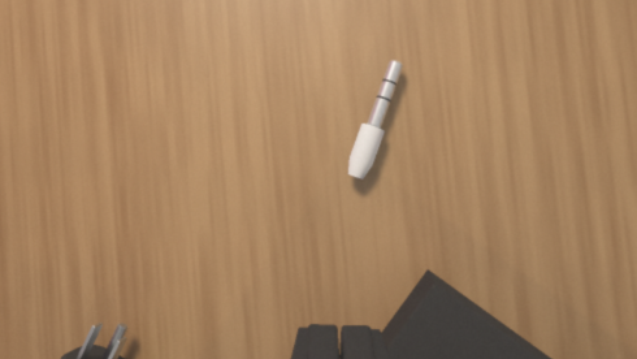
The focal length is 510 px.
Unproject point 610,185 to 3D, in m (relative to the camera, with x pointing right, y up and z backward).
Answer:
(0.120, -0.002, -0.212)

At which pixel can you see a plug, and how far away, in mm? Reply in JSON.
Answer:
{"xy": [373, 130], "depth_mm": 215}

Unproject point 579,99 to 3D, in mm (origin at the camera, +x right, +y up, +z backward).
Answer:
(108, 33, -215)

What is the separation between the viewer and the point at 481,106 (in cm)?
22.0

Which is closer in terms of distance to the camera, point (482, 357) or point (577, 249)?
point (482, 357)

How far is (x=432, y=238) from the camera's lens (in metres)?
0.22

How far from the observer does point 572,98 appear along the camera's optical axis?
0.21m

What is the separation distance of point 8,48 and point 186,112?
0.10m

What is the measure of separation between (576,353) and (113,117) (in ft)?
0.75

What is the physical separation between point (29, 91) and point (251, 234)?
133 millimetres

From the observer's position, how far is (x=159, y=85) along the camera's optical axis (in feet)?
0.79

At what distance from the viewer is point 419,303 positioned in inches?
7.35

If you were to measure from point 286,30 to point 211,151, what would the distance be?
6.5cm

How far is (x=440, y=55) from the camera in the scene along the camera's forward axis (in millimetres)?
223

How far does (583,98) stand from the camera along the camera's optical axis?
0.21m

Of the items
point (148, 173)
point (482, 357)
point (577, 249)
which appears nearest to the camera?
point (482, 357)

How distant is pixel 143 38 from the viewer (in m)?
0.24
